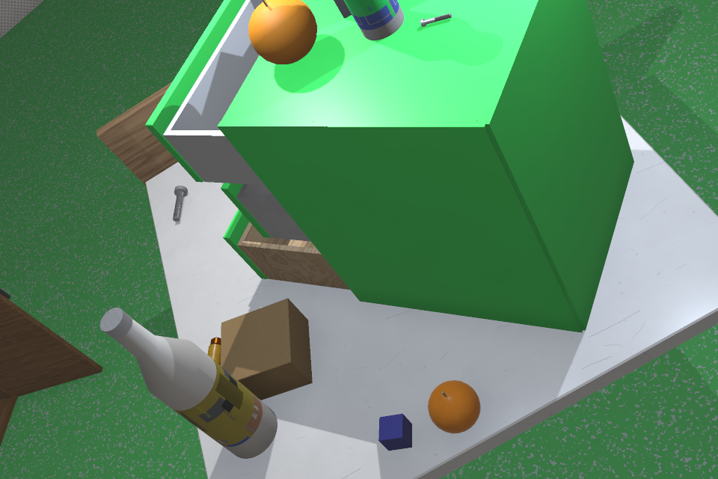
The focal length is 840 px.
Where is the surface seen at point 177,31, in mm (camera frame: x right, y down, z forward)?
(-716, -822, 3303)

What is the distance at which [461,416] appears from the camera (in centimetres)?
95.2

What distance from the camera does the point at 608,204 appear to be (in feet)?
3.391

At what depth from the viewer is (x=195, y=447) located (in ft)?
6.720

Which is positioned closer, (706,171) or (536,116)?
(536,116)

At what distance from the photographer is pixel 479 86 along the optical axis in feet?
2.526

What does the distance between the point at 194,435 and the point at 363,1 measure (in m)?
1.485

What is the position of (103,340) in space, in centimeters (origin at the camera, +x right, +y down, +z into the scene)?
(-74.0, 29.1, 242.4)

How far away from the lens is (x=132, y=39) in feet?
11.238

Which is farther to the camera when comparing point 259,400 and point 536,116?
point 259,400

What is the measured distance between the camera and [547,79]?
0.840 meters

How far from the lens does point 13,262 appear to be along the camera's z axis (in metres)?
2.856

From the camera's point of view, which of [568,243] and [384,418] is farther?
[384,418]

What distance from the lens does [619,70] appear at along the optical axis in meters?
2.166

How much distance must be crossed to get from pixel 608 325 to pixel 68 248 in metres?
2.174

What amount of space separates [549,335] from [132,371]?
1.558m

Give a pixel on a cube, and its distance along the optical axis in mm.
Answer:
(395,432), 993 mm

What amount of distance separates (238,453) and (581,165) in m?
0.566
